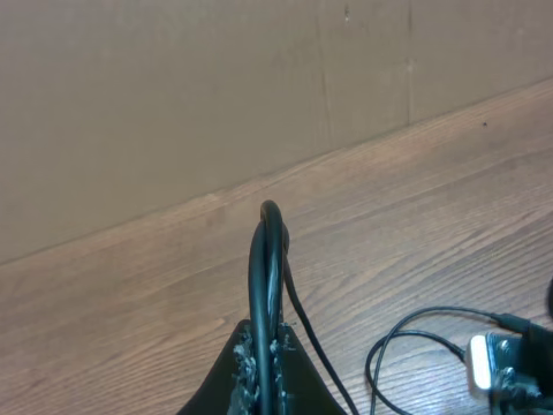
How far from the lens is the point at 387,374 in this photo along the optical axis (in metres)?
0.407

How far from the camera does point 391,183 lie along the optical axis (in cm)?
59.8

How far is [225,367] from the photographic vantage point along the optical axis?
6.8 cm

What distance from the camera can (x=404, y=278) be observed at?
48.1cm

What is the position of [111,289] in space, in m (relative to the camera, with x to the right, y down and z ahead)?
(-0.256, 0.127, 0.573)

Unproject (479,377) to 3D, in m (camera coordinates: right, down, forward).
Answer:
(0.143, 0.119, 0.262)

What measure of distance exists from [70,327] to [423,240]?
1.702ft

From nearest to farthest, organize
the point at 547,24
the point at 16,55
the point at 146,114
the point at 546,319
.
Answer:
the point at 546,319
the point at 16,55
the point at 146,114
the point at 547,24

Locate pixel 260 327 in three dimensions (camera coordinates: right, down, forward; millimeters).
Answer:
(-4, 28, 86)

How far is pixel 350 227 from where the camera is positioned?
1.822 feet

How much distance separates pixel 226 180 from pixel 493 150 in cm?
44.3

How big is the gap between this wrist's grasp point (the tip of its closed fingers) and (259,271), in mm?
18

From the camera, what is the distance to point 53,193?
0.605 m

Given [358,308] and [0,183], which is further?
[0,183]

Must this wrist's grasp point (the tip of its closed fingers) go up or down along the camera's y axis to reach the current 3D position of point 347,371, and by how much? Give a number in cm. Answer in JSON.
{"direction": "down", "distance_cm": 15.0}

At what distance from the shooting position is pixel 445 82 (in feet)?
2.110

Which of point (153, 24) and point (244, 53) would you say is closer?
point (153, 24)

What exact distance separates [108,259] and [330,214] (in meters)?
0.372

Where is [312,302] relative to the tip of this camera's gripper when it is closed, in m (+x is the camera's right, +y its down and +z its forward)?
(0.049, 0.089, 0.390)

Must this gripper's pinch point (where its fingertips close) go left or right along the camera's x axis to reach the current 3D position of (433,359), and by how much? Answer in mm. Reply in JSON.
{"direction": "right", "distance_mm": 173}

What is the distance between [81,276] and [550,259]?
0.671 m

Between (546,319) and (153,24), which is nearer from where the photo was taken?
(546,319)

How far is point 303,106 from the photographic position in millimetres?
611

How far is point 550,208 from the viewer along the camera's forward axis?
1.653 feet

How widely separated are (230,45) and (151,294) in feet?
1.233

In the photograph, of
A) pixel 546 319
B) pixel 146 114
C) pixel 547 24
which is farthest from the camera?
pixel 547 24

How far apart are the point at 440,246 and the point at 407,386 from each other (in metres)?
0.192
